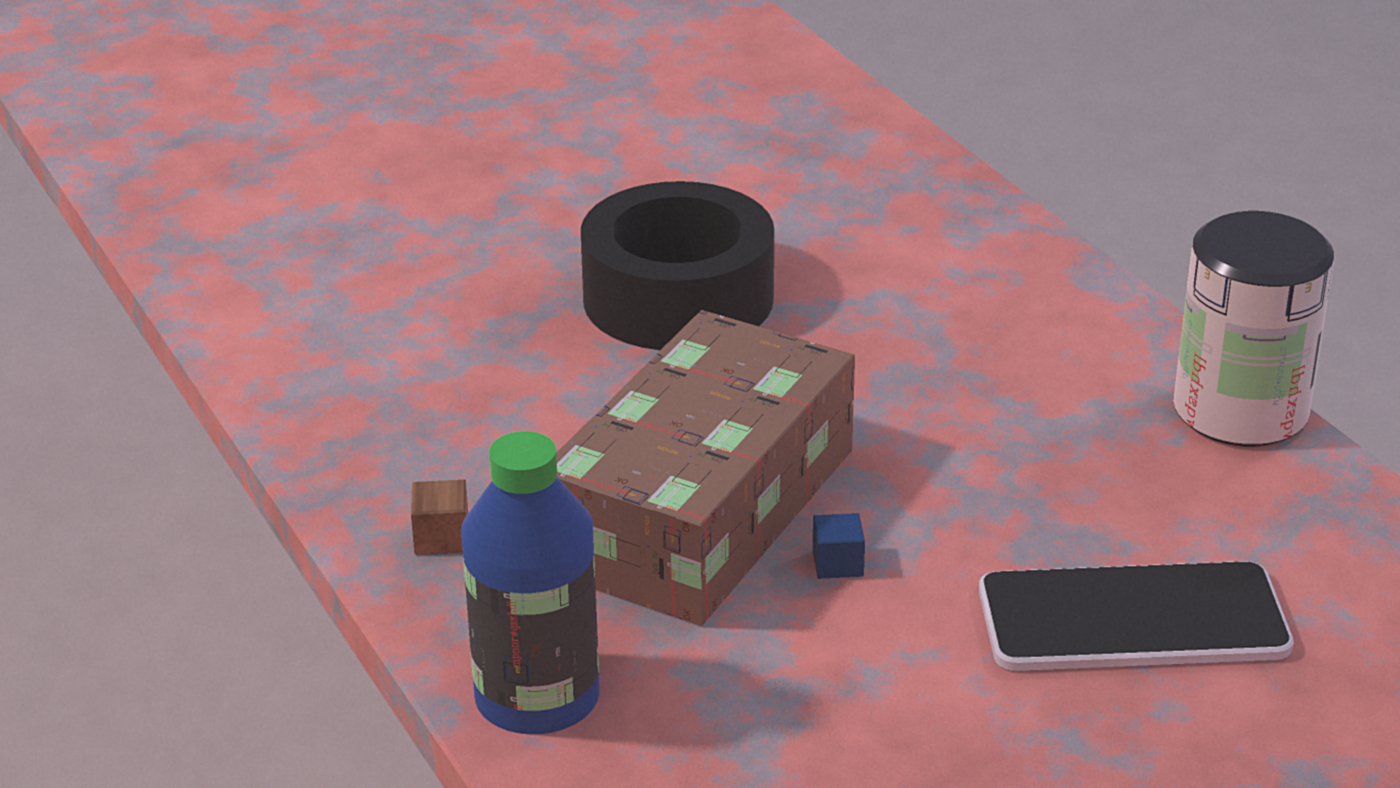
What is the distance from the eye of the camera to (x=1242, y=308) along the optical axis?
1.309 metres

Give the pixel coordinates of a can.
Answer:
(1252, 327)

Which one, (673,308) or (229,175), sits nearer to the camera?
(673,308)

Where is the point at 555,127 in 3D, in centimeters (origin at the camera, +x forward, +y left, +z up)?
(166.7, 9.6, 17.8)

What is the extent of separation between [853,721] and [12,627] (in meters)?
1.373

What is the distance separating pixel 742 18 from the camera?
1.801m

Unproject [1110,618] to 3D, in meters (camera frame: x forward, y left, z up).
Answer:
(1.228, -0.202, -0.110)

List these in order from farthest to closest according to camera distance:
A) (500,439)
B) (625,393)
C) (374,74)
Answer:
(374,74) > (625,393) > (500,439)

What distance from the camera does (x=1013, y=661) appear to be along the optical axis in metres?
1.204

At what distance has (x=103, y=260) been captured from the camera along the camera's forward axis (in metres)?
1.552

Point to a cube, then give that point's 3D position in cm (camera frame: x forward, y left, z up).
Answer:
(838, 545), at (125.6, -7.0, -7.6)

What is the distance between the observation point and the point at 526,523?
1.117 metres

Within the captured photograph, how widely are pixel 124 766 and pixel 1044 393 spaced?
110.0 centimetres

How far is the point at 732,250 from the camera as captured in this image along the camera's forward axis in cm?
144.2

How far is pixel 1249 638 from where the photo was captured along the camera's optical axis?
121.4 cm

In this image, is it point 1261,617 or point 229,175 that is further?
point 229,175

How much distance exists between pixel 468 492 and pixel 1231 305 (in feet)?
1.360

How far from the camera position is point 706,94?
170.4 cm

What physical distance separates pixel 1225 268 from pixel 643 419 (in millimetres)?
315
